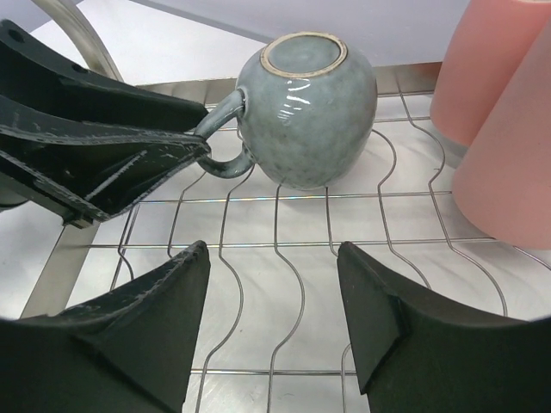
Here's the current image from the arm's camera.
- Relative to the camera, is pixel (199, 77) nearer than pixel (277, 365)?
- No
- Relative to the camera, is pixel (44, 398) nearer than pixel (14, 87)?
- Yes
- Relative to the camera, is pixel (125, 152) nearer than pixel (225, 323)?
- Yes
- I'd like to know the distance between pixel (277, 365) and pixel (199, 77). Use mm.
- 363 millimeters
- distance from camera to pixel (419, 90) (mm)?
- 314 millimeters
